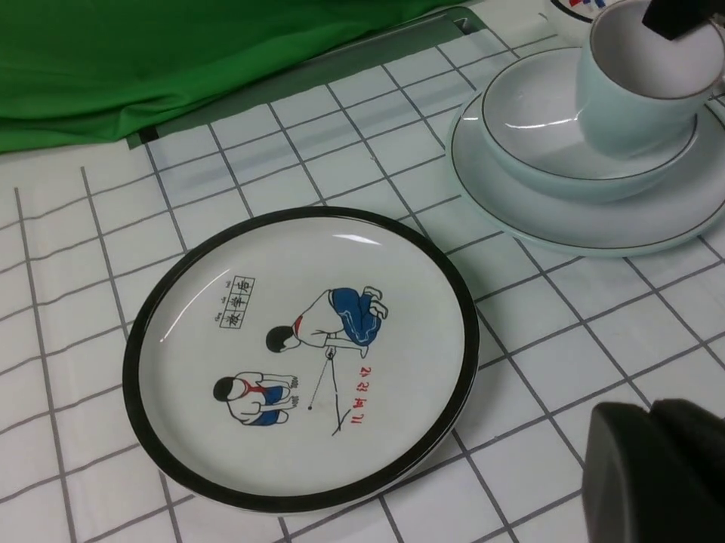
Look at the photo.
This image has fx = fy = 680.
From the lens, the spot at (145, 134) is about 20 in away.
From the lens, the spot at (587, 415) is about 14 in away.
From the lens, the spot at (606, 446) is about 4 in away.
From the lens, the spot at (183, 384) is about 15 in away.
